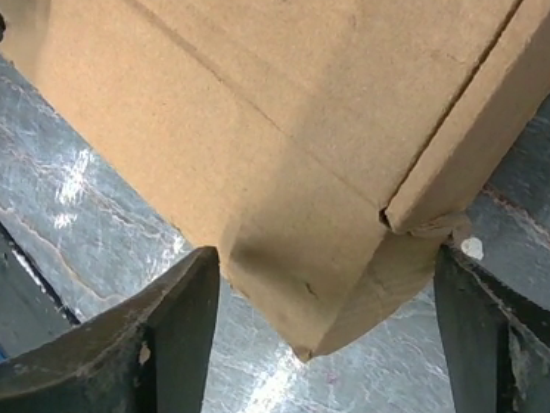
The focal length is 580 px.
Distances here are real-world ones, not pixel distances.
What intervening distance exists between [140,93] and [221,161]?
0.035 metres

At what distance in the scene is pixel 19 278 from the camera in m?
0.306

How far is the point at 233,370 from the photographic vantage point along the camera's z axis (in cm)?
22.4

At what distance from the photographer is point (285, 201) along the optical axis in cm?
14.0

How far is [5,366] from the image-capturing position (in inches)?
3.28

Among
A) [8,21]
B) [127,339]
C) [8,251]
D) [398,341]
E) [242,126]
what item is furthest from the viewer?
[8,251]

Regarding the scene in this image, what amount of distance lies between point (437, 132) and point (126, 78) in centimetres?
9.6

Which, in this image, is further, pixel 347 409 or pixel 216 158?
pixel 347 409

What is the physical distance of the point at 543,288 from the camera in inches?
5.93

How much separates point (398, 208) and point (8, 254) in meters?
0.251

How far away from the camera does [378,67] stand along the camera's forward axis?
0.117m

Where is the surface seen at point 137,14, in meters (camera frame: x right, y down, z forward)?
(-0.037, -0.053, 0.160)

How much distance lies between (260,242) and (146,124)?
0.163 feet

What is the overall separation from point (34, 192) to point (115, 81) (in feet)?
0.461

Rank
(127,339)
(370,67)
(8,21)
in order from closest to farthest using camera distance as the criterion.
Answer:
(127,339) → (370,67) → (8,21)

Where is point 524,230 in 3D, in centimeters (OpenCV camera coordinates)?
(6.8, 0.7, 15.2)

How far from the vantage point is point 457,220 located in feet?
0.463

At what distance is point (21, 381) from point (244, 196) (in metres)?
0.083

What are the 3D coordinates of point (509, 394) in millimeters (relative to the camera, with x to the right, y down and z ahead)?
(35, 28, 84)

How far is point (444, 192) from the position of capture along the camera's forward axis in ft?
0.408

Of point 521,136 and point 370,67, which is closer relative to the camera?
point 370,67

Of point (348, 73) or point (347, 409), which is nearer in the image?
point (348, 73)

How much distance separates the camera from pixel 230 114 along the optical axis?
0.475 feet
